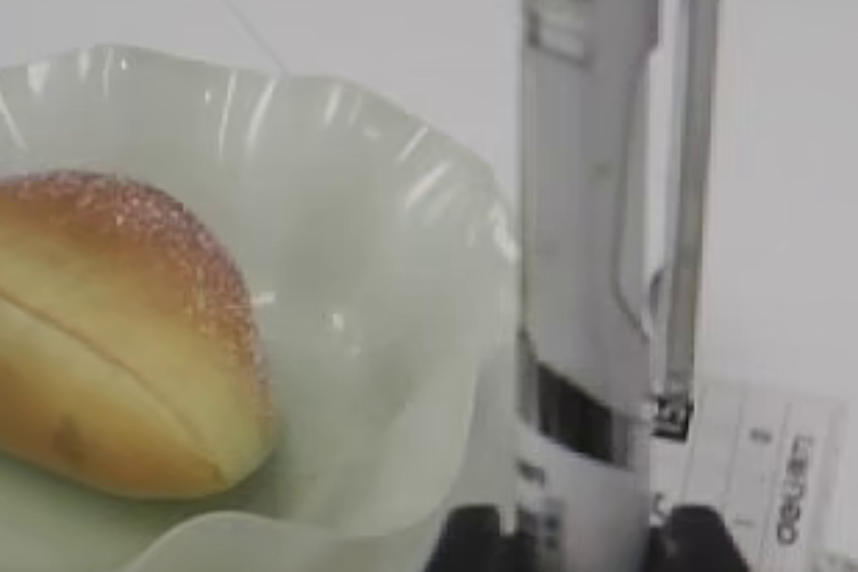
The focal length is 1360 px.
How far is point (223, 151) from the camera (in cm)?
39.3
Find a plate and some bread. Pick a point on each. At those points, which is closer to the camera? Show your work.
Plate: at (365, 223), depth ≈ 37.8 cm
Bread: at (56, 315), depth ≈ 29.1 cm
Depths: 29.1 < 37.8
Closer: bread
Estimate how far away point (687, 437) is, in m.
0.153
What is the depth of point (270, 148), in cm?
39.1
